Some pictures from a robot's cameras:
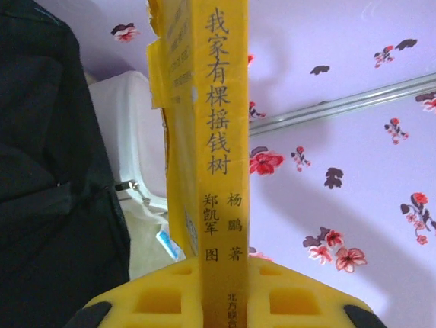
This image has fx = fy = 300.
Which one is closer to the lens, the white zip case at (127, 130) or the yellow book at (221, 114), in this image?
yellow book
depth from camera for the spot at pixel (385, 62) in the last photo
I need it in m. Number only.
0.661
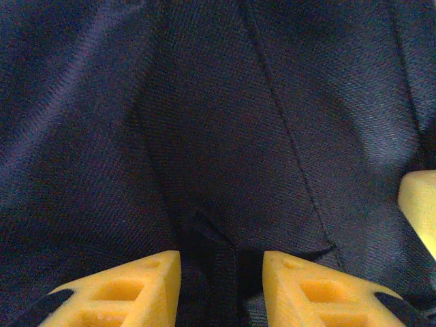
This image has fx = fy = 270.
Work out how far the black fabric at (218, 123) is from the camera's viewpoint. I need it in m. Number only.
0.093
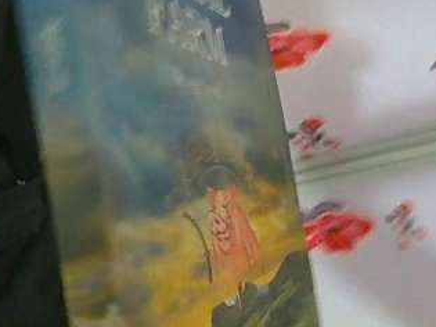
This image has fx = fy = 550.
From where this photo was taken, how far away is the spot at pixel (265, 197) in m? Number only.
0.175
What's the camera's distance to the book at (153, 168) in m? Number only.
0.109
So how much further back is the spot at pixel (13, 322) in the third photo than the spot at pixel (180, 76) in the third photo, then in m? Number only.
0.196
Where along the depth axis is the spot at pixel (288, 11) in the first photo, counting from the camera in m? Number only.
0.495
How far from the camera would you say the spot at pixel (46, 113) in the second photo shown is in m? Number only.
0.086
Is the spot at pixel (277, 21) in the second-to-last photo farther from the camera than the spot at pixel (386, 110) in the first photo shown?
no
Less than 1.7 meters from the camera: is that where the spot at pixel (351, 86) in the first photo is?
yes
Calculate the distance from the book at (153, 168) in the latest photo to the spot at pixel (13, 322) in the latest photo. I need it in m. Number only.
0.267
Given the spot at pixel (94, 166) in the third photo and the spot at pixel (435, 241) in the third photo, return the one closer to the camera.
spot at pixel (94, 166) in the third photo
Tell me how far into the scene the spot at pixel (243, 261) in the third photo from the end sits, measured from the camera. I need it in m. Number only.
0.066
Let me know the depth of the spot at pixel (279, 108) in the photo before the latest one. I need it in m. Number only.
0.090
